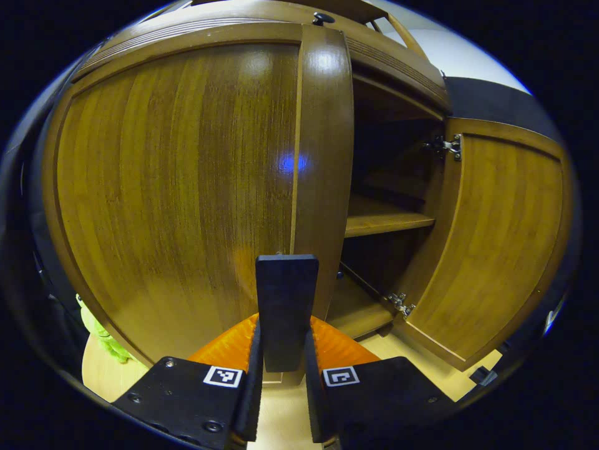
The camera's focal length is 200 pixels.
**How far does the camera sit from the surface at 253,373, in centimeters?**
About 7 cm.

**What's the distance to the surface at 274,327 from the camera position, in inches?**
About 4 in.

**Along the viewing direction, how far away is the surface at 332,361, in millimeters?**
About 78 mm.

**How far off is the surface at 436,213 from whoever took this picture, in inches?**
About 11 in.

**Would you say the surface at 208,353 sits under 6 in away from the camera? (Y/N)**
Y.

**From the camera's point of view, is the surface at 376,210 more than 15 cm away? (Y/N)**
Y.

